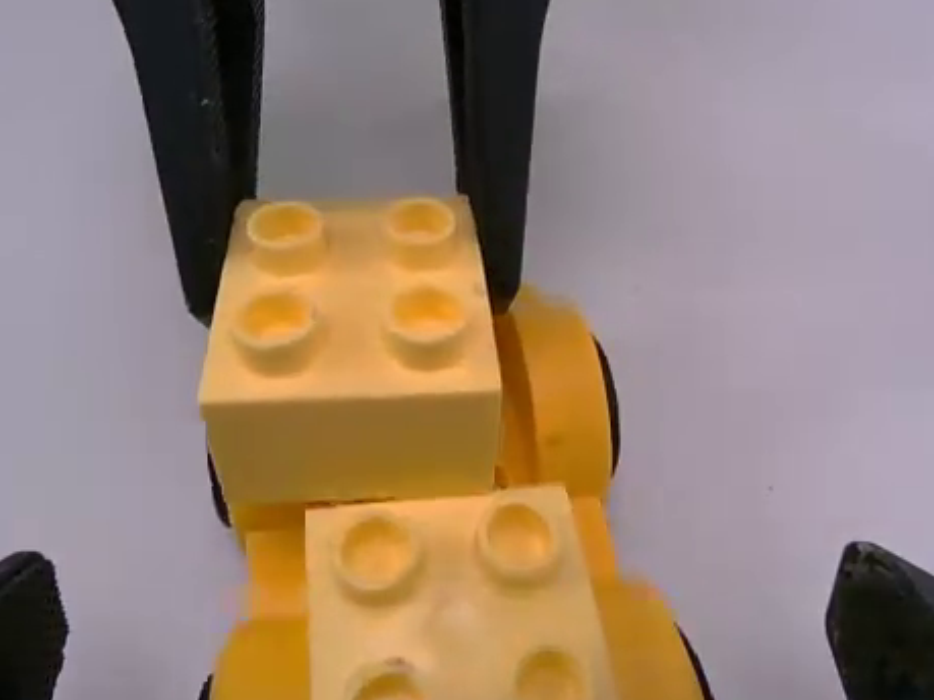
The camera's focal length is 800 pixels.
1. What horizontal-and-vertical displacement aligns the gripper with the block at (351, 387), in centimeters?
Along its own axes, the gripper should go toward the block at (351, 387) by 1.0 centimeters left and 2.7 centimeters up.
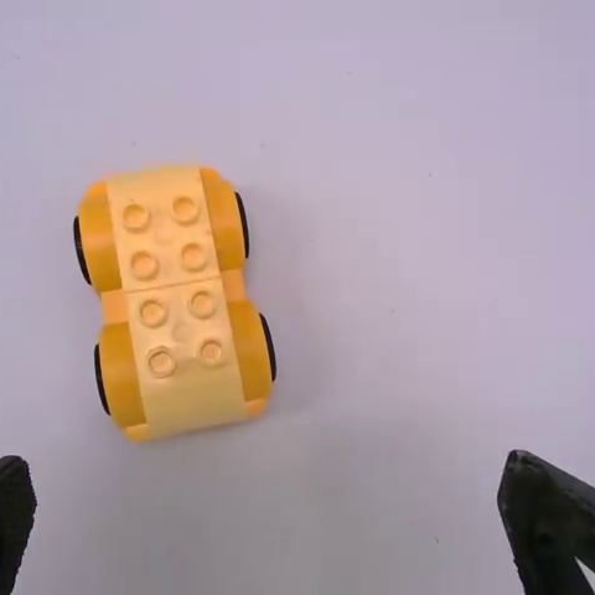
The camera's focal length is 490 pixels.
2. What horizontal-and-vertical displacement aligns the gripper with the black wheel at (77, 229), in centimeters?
Along its own axes, the gripper should go toward the black wheel at (77, 229) by 6.5 centimeters left and 2.2 centimeters up.
